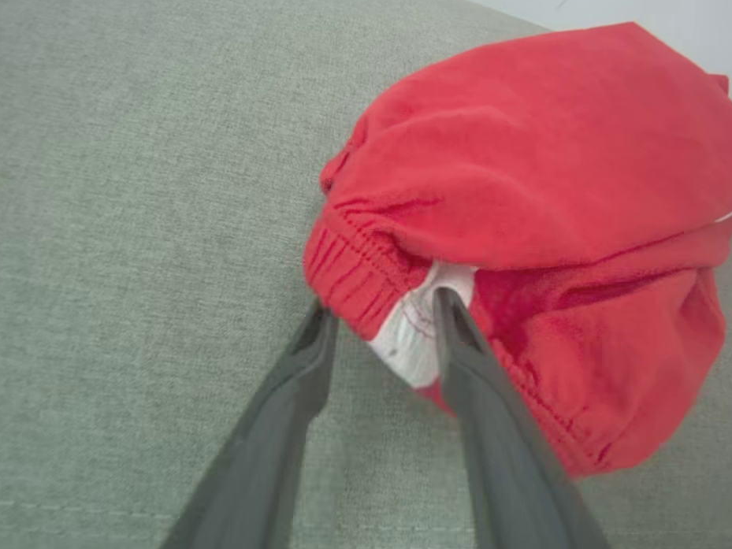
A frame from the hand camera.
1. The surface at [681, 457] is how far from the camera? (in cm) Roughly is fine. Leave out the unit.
15
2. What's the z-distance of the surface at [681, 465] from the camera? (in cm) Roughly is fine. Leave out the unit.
15
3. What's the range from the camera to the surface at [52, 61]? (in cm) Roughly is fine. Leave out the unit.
17
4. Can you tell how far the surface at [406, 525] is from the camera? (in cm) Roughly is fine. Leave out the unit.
12
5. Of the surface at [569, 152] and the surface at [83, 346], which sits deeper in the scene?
surface at [569, 152]
